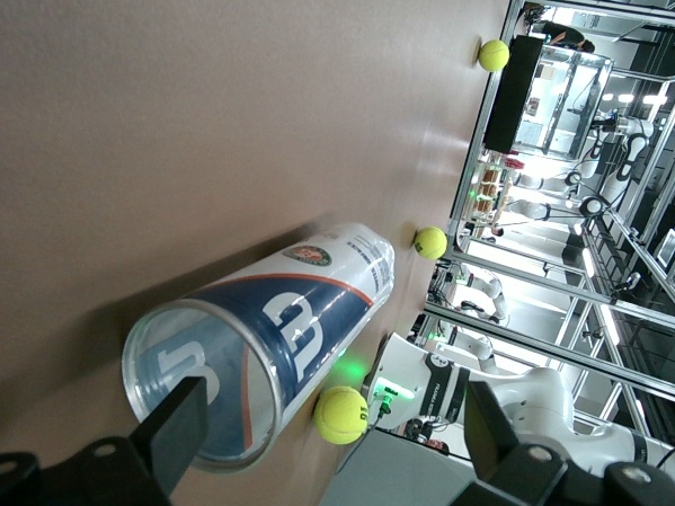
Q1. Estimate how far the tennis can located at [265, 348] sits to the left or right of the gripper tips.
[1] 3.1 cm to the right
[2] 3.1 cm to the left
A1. [2] 3.1 cm to the left

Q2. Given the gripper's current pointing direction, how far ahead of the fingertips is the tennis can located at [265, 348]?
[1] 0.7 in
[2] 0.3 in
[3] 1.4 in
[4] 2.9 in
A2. [1] 0.7 in

